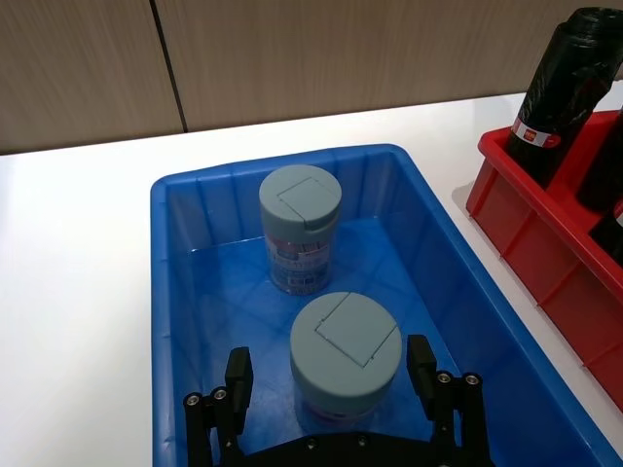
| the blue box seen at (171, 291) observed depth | 7.6 in |
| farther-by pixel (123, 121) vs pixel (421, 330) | 4.9 in |
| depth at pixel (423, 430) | 8.5 in |
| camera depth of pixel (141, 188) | 13.5 in |
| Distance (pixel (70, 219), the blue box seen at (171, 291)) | 7.2 in |
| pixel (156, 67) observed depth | 13.8 in |
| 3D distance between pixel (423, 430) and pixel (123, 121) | 14.6 in |
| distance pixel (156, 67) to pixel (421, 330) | 12.6 in |
